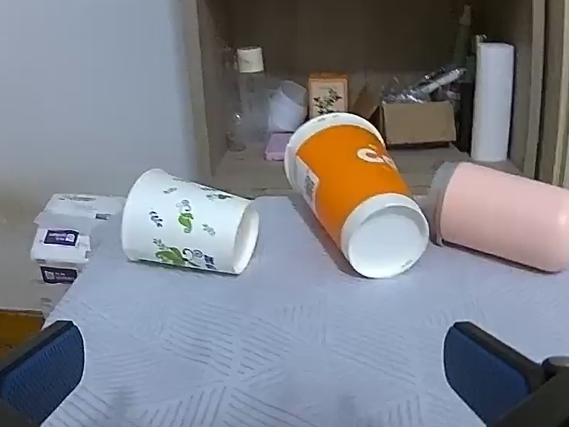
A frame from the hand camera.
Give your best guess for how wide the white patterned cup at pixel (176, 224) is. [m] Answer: About 0.058m
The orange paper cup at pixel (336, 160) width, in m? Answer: About 0.068m
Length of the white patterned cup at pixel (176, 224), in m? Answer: About 0.098m
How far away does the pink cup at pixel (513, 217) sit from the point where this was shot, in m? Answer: About 0.364m
